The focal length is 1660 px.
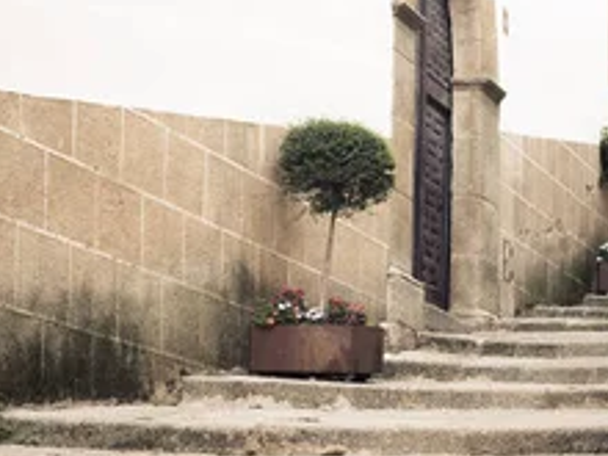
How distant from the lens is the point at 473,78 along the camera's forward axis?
37.7 feet

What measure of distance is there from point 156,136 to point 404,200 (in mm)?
2814

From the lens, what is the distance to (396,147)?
10345 millimetres

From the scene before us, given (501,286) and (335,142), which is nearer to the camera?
(335,142)

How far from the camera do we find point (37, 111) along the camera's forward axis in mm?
7064

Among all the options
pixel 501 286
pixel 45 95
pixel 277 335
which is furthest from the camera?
pixel 501 286

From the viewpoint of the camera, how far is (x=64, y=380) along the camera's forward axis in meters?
7.31

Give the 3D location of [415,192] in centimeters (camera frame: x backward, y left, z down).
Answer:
(-1102, -74, -24)

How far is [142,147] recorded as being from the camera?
7818 mm

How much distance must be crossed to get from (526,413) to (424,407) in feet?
2.51

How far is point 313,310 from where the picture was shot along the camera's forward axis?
868 cm

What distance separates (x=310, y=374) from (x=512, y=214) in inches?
155

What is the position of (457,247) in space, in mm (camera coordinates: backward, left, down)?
(-11448, -1059, 133)

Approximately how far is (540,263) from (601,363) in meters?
4.11

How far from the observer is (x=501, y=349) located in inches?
383

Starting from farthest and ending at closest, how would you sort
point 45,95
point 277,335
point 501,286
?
point 501,286, point 277,335, point 45,95

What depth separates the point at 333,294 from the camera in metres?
9.46

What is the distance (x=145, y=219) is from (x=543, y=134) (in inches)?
216

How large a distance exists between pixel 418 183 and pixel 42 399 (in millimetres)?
4489

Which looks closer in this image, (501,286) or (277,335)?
(277,335)

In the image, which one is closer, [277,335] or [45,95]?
[45,95]

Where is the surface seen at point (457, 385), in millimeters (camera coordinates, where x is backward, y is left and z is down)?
(-8147, -753, 773)

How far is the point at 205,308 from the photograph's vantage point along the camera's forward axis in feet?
27.6
